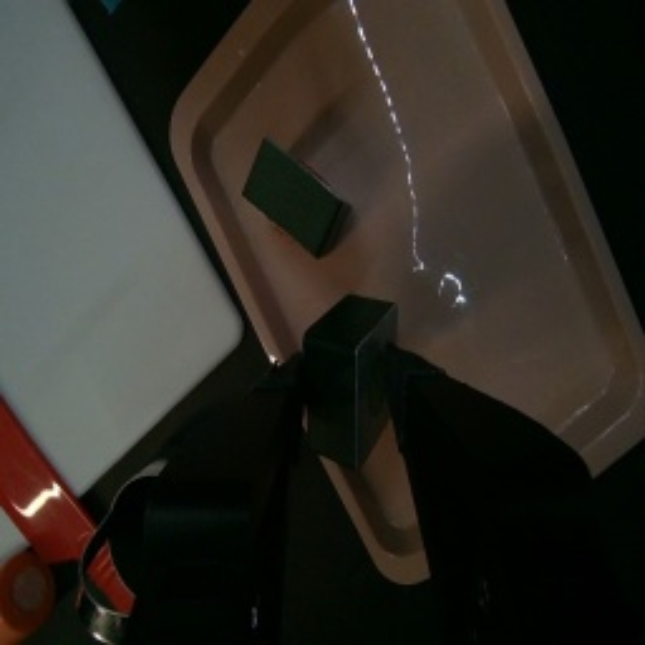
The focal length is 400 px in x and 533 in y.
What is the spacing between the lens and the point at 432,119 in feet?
0.584

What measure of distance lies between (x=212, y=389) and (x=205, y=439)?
0.123 meters

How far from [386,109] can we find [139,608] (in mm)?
169

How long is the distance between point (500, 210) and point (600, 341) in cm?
6.6

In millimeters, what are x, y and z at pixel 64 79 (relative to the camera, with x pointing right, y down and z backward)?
(-130, -91, -194)

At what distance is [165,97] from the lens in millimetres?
190

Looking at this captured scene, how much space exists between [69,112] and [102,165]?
25 mm

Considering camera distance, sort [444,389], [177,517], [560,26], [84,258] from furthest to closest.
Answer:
[84,258], [560,26], [444,389], [177,517]

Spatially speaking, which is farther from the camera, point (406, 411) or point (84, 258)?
point (84, 258)

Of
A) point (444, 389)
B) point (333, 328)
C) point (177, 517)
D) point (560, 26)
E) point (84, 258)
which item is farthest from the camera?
point (84, 258)

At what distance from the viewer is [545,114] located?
0.537ft

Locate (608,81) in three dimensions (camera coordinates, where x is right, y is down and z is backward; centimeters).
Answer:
(12.3, -7.9, -16.9)

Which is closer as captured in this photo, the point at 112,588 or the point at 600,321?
the point at 600,321

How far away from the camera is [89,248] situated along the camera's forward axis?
0.203 metres

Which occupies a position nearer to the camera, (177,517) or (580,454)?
(177,517)

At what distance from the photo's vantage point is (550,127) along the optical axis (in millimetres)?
164

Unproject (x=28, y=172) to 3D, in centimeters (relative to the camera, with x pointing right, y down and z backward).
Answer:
(-15.3, -5.9, -20.2)

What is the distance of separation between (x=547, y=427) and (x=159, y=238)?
0.203 meters

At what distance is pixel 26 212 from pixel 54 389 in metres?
0.072

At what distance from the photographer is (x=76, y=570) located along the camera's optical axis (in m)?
0.228

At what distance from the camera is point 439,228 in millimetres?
183

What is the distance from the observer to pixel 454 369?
19.0 centimetres

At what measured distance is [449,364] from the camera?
19.0 cm
